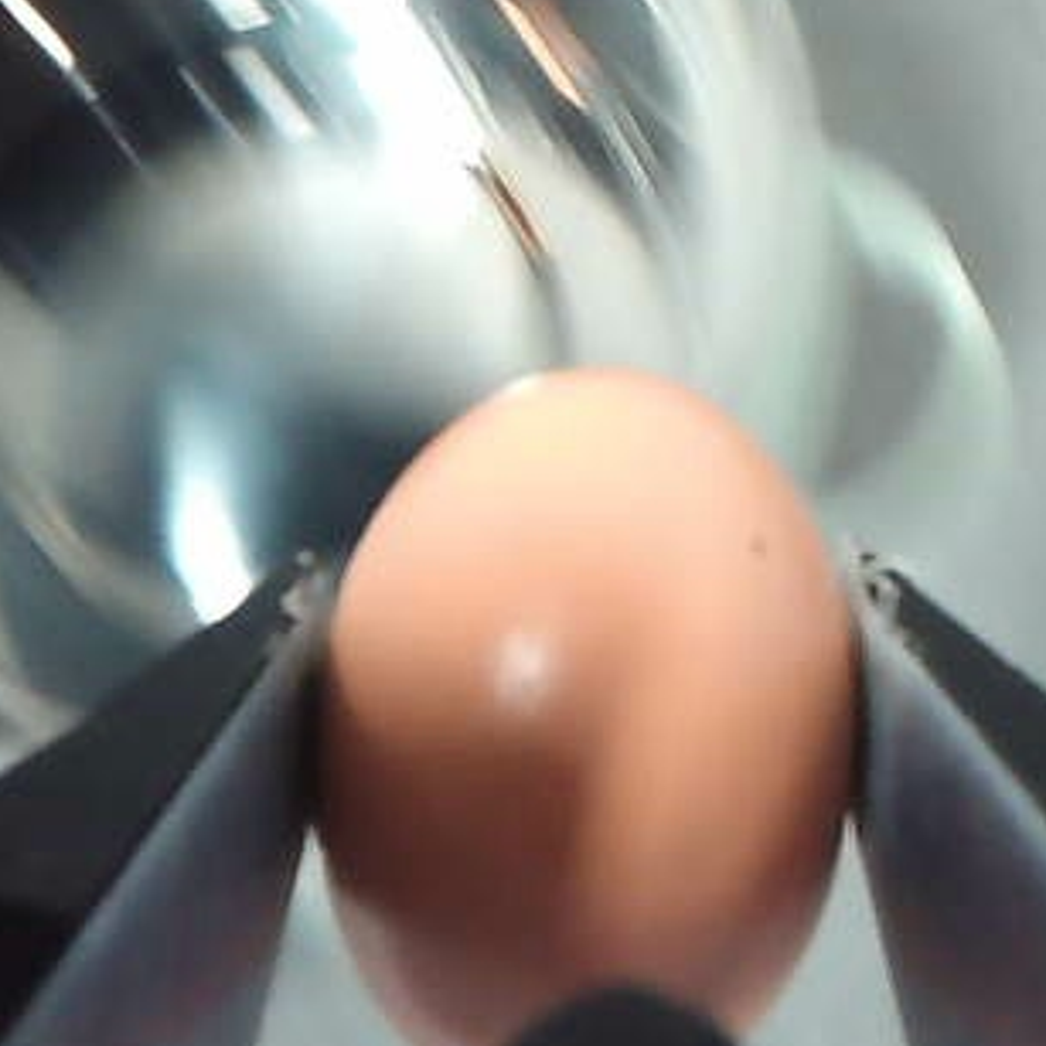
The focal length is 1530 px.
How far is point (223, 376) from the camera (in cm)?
36.1
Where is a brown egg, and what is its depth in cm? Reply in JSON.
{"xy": [587, 734], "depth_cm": 10.1}
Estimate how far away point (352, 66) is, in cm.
35.1
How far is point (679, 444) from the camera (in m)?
0.118
